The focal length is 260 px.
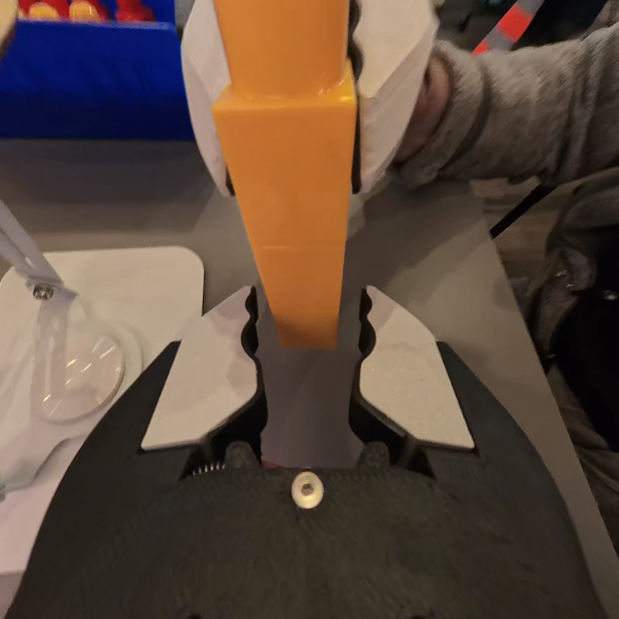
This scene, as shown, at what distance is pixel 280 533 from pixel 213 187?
11.98 inches

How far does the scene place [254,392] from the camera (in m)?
0.072

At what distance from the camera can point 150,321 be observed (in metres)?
0.218

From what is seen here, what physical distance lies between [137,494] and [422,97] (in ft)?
0.794

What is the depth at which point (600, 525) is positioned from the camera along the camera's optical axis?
18.7 cm

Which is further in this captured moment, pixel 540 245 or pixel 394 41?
pixel 540 245

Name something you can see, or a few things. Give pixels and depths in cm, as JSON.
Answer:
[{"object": "orange tower", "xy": [298, 214], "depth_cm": 7.7}]

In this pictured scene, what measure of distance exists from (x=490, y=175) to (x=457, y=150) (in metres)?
0.085

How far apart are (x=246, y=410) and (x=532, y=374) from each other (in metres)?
0.264

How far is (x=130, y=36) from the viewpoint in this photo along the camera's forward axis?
203mm

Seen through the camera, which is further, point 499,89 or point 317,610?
point 499,89

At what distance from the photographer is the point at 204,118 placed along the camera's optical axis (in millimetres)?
77

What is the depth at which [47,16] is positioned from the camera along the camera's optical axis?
0.267 metres

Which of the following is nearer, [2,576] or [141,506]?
[141,506]

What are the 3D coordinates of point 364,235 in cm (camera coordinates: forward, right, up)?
(26.7, 5.7, 7.6)

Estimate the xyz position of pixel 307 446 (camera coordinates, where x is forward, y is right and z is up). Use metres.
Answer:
(0.194, -0.002, -0.103)

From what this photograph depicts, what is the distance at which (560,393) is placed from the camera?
268 millimetres

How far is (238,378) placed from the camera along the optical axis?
0.076 metres
